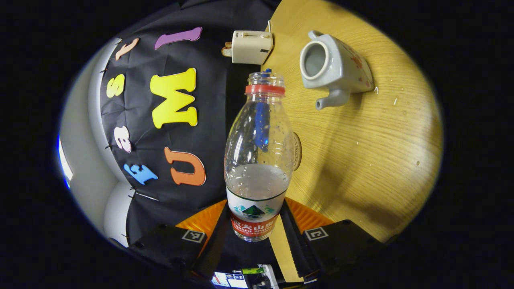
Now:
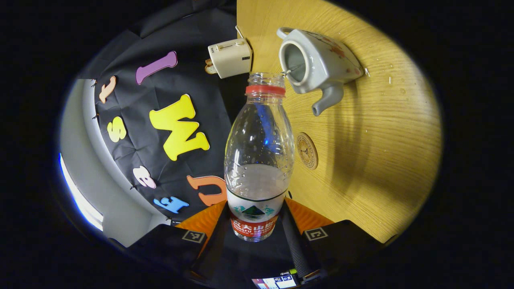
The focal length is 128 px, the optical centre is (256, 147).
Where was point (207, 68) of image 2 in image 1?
[224, 50]
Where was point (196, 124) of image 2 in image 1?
[191, 98]
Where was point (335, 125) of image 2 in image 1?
[328, 131]
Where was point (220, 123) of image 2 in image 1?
[215, 103]
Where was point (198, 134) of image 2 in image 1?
[190, 108]
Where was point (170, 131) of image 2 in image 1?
[164, 99]
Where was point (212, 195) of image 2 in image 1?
[184, 173]
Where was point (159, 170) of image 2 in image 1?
[139, 135]
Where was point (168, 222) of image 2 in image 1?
[132, 193]
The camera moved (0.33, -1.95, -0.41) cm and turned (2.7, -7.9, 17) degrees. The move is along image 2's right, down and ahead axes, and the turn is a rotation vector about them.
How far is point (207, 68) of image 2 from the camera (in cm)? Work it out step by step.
In image 1: (224, 50)
Lens distortion: too large to triangulate
Depth by eye ≈ 41.1 cm
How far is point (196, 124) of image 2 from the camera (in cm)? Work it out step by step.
In image 1: (191, 98)
Lens distortion: too large to triangulate
Depth by eye ≈ 58.8 cm
